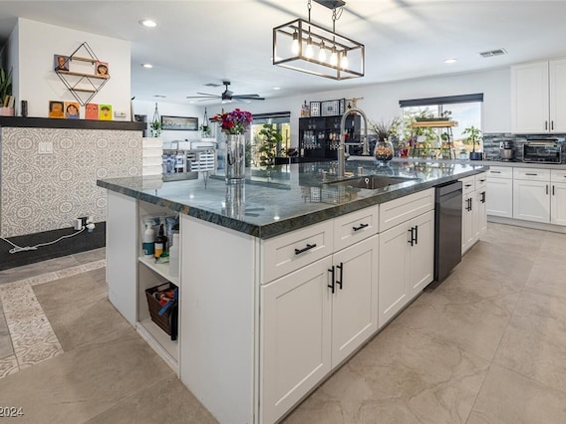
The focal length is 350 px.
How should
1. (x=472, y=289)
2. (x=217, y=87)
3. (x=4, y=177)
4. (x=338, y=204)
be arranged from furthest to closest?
(x=217, y=87) → (x=4, y=177) → (x=472, y=289) → (x=338, y=204)

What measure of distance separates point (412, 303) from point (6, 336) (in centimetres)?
262

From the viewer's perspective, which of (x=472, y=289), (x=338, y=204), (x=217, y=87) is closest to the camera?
(x=338, y=204)

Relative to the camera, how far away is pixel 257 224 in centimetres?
118

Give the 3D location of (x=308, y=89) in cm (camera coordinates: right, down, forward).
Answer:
(55, -267, 766)

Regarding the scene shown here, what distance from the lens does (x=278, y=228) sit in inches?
48.4

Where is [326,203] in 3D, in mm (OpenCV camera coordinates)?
(194, -38, 1575)

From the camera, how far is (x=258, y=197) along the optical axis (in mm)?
1742

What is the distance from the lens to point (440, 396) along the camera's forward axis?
5.24 feet

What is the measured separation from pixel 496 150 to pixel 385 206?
193 inches

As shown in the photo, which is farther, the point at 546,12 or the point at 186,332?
the point at 546,12

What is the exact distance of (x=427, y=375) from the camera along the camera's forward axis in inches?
68.7

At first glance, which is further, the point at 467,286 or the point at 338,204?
the point at 467,286

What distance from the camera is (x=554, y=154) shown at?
502 cm

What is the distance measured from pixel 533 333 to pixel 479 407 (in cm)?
91

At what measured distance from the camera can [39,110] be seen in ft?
12.1

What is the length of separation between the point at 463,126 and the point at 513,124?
37.6 inches

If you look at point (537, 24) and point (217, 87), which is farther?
point (217, 87)

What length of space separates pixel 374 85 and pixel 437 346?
6050mm

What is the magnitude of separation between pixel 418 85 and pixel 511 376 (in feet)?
19.3

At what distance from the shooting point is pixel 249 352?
1278 millimetres

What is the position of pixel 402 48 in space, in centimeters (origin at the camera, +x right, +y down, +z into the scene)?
(149, -204, 439)

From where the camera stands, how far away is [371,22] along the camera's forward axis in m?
3.54
